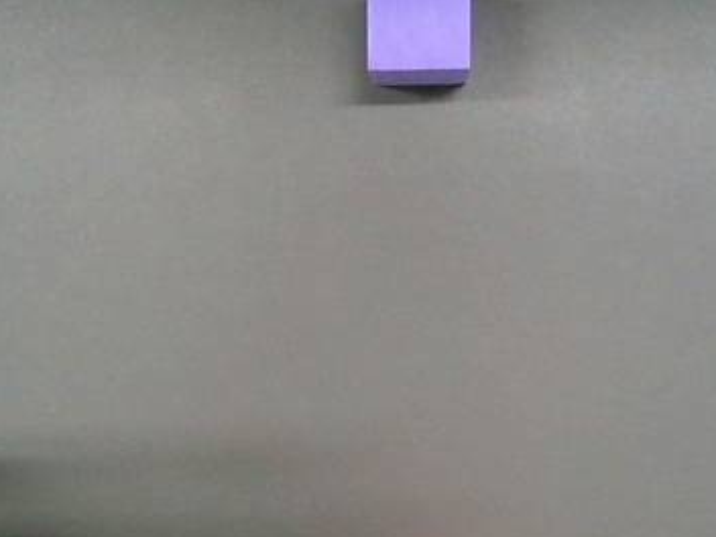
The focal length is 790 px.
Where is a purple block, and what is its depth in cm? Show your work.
Position in the image: (418, 3)
Edge pixels: (369, 23), (470, 23)
Apparent size = 470 - 369 = 101 px
Actual size ≈ 6.0 cm
Depth = focal length × actual size / apparent size = 790 × 6.0 / 101 = 46.9 cm
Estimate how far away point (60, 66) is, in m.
0.534
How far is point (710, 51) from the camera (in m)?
0.506
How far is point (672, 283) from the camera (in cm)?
53.5
